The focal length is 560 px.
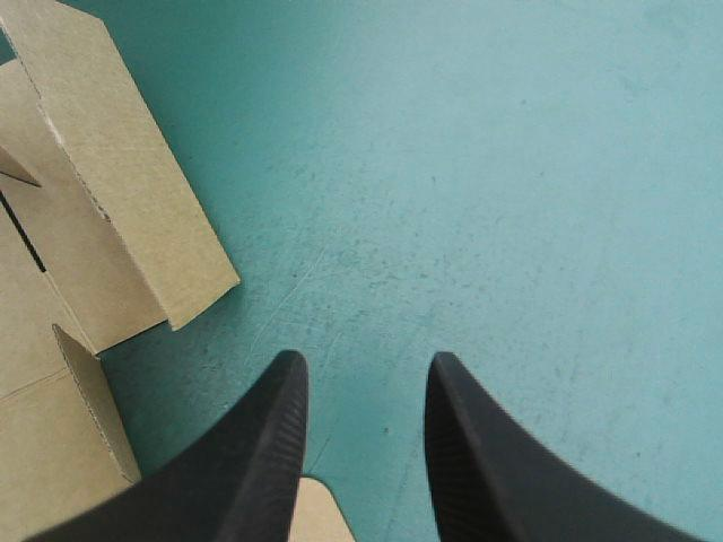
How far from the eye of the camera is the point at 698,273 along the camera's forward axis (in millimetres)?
382

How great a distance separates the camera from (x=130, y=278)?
0.371 meters

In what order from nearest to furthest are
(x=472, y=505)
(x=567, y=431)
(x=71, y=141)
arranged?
(x=472, y=505), (x=71, y=141), (x=567, y=431)

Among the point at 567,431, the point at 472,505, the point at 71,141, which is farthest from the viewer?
the point at 567,431

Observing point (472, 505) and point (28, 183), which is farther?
point (28, 183)

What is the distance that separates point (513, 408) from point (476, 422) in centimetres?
29.2

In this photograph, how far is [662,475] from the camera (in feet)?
1.154

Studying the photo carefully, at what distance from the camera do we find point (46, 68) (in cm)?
28.1

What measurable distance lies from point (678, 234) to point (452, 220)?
156 millimetres

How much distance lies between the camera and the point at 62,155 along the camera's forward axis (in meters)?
0.388

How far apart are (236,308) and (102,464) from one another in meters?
0.121

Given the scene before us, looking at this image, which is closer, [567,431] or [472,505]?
[472,505]

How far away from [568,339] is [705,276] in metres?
0.106

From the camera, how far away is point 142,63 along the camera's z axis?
40.7 cm

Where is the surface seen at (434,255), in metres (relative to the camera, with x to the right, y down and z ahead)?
(0.051, 0.007, 0.381)

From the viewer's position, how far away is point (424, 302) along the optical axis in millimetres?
374

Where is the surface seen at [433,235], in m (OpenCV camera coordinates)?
(0.051, -0.006, 0.384)

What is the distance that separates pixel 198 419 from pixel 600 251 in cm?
28.8

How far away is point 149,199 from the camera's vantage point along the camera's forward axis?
12.65 inches

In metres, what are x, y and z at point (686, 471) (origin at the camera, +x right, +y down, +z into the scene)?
(0.205, 0.142, 0.353)

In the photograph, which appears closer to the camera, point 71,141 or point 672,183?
point 71,141

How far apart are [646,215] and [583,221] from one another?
4.5cm

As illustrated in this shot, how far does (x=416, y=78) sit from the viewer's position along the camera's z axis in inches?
16.15
